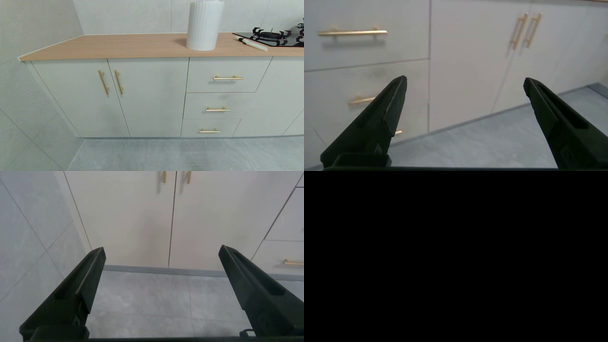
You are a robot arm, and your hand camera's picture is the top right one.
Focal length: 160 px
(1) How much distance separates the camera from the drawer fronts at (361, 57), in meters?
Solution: 0.461 m
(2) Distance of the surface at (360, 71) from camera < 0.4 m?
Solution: no
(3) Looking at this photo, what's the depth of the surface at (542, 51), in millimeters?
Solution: 867 mm
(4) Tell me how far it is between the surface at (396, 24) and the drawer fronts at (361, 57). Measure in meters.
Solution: 0.146 m
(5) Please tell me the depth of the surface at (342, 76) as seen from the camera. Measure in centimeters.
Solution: 46.8 cm
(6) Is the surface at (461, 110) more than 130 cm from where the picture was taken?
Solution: no
